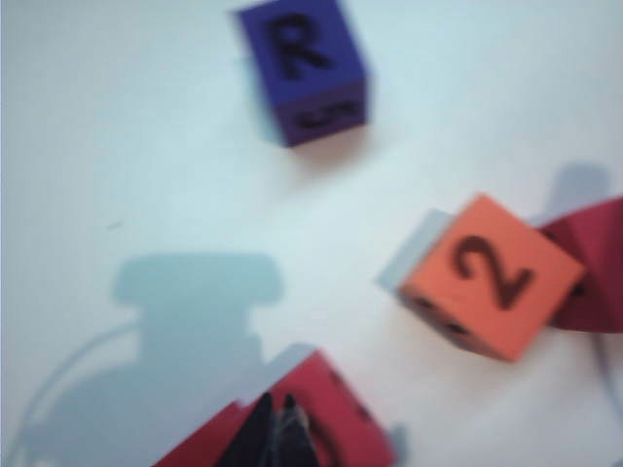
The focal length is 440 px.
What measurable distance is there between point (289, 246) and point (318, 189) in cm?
3.5

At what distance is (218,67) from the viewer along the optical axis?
0.253m

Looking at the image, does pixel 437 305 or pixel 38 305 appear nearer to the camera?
pixel 437 305

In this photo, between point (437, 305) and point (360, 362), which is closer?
point (437, 305)

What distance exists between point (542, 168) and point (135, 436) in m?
0.253

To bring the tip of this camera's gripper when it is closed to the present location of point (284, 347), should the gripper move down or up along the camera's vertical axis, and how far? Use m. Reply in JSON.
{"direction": "down", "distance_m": 0.021}

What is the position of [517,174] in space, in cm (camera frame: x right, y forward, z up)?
(10.4, 23.4, 3.2)

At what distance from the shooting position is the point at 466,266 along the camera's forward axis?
0.181 metres

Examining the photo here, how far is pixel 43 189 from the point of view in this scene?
0.251 metres

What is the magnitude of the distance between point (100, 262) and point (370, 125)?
165 mm

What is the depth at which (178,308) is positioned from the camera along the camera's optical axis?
0.237 m

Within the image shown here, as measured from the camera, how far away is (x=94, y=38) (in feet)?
0.858

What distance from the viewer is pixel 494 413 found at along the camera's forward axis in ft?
0.723

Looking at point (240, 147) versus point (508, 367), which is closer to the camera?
point (508, 367)

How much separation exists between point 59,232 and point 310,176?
142mm

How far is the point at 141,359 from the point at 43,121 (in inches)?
5.86

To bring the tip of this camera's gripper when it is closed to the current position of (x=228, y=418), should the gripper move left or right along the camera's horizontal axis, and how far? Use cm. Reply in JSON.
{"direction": "left", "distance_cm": 2.8}

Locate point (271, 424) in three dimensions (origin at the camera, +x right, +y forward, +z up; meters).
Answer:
(-0.010, 0.090, -0.039)

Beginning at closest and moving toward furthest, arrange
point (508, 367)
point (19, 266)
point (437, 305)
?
1. point (437, 305)
2. point (508, 367)
3. point (19, 266)

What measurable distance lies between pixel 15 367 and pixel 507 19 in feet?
1.074

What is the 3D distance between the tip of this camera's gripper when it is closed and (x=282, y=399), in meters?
0.089

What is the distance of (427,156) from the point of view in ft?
0.784

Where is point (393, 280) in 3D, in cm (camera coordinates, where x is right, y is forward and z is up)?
(3.9, 23.2, -2.4)

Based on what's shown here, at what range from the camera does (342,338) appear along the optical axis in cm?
23.0

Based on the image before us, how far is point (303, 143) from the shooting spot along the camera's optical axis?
0.800ft

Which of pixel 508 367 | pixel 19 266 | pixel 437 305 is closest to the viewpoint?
pixel 437 305

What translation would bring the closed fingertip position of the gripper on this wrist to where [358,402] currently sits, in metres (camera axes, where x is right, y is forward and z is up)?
(0.026, 0.093, -0.033)
